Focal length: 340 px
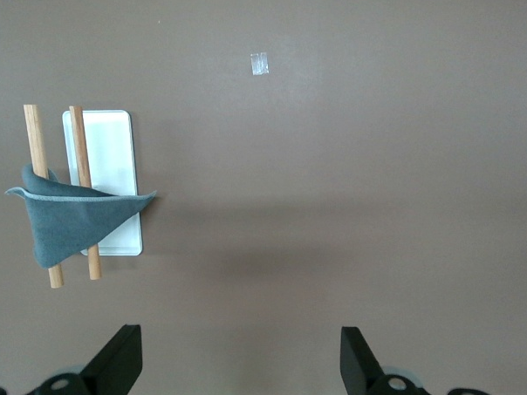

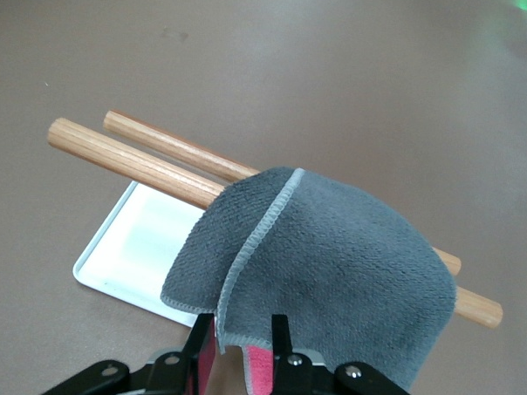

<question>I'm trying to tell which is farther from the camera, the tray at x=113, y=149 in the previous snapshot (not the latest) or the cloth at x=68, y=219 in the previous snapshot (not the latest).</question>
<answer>tray</answer>
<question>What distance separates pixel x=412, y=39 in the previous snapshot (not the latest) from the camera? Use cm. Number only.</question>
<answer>50.1</answer>
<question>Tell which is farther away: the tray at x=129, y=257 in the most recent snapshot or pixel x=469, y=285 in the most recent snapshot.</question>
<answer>pixel x=469, y=285 in the most recent snapshot</answer>
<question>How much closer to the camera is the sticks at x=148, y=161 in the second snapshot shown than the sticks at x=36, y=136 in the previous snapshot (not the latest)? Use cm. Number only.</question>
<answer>25.6</answer>
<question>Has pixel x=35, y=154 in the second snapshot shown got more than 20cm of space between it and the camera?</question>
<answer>yes</answer>
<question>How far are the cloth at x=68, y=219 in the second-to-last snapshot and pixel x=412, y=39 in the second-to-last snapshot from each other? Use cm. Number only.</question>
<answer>54.5</answer>
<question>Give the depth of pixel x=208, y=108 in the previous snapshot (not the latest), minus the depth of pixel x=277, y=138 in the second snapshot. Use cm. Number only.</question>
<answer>15.6</answer>
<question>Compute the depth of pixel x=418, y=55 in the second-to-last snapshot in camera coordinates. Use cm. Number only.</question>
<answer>50.5</answer>
